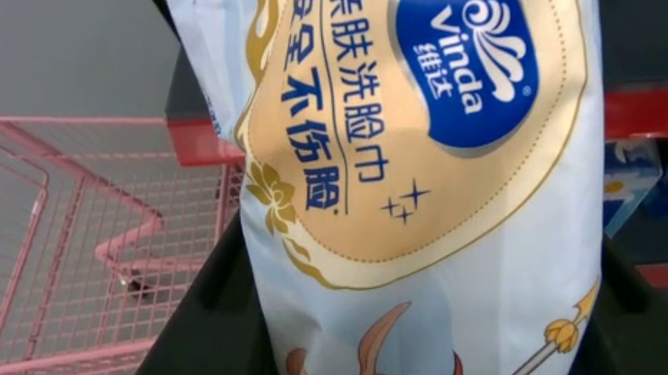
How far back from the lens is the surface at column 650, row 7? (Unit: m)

Its depth is about 0.370 metres.

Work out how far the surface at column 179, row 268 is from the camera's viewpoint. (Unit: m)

1.140 metres from the camera.

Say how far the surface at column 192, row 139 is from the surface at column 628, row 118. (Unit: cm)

They're about 33.4 centimetres apart.

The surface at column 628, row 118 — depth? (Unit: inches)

The depth is 13.6 inches.

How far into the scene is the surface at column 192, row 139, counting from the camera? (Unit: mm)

Looks like 384 millimetres.

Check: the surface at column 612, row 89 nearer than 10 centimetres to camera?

no

